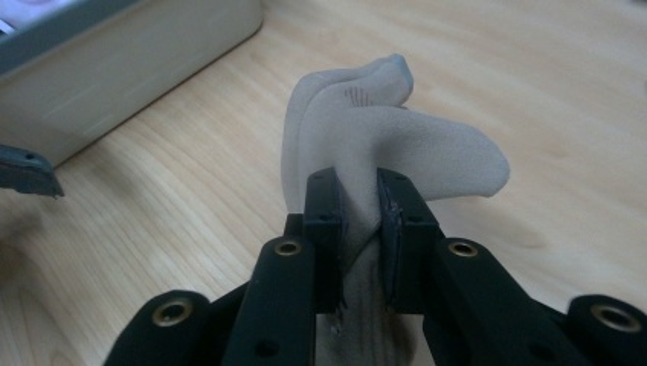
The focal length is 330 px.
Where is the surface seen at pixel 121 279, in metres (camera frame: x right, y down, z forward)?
(-0.119, 0.058, 0.195)

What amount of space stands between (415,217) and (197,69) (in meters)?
0.257

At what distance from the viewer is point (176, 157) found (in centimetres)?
23.7

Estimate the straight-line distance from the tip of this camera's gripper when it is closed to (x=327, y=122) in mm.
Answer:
34

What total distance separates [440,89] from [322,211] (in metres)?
0.208

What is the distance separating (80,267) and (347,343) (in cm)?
19.3

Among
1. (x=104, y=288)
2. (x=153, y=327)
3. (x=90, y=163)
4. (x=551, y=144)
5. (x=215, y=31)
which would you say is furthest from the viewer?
(x=215, y=31)

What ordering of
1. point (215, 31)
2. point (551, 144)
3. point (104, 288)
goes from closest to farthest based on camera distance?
point (104, 288) < point (551, 144) < point (215, 31)

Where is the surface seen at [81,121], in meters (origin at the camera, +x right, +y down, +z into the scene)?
(-0.169, -0.043, 0.230)

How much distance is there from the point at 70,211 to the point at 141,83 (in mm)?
102

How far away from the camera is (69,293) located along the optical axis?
0.193m

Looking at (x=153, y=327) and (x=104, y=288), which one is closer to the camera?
(x=153, y=327)

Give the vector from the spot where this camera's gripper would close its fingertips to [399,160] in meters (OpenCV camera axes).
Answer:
(0.019, -0.014, 0.008)

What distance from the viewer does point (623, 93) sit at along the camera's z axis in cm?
23.2

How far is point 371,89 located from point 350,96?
1.8 cm

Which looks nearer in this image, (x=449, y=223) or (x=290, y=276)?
(x=290, y=276)

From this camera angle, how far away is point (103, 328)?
0.596 feet

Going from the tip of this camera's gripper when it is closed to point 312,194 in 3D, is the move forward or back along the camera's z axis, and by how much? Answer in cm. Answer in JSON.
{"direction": "back", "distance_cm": 2.6}

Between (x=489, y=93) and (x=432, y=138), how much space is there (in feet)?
0.523

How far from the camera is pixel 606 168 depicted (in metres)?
0.204

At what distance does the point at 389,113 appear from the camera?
118 millimetres

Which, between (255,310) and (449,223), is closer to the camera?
(255,310)

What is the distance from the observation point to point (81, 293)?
0.193 meters

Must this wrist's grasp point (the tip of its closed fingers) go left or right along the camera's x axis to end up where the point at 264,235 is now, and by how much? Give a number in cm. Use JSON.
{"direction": "left", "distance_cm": 4.4}

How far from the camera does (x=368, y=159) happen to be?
107 millimetres

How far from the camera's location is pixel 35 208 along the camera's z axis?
225 millimetres

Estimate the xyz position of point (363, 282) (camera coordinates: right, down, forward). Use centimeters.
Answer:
(1.1, 2.7, 8.9)
